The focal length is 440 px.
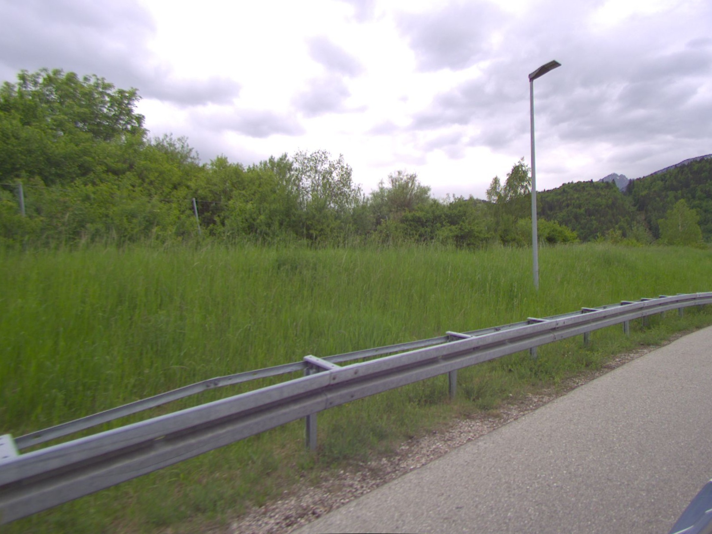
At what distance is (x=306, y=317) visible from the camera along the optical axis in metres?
6.02

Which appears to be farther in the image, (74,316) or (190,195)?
(190,195)

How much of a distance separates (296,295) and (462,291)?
12.0ft

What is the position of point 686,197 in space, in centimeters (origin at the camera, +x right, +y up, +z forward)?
(4805, 968, 6270)

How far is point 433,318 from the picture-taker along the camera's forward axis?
296 inches

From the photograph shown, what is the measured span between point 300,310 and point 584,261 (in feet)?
45.3

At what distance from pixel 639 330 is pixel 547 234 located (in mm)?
21662

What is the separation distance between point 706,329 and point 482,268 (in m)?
5.00

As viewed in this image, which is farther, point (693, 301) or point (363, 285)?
point (693, 301)

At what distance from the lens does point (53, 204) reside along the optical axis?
10849mm

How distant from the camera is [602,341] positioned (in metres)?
8.13

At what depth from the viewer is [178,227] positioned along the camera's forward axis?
1237 cm

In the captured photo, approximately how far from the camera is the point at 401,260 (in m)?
10.3

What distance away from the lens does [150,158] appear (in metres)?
16.1

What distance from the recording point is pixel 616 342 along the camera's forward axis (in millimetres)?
7902

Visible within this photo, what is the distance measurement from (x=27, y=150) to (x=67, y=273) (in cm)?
962

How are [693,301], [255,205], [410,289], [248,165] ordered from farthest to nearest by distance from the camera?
1. [248,165]
2. [255,205]
3. [693,301]
4. [410,289]

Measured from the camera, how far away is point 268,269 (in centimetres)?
791

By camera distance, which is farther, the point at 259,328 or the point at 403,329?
the point at 403,329

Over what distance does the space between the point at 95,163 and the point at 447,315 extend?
41.8 feet

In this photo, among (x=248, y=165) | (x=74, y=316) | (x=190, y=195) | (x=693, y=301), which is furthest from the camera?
(x=248, y=165)

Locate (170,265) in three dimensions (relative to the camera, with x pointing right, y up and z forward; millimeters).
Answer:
(-2857, 27, 6922)

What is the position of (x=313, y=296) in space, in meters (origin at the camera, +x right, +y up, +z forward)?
(-0.73, -0.48, 7.67)
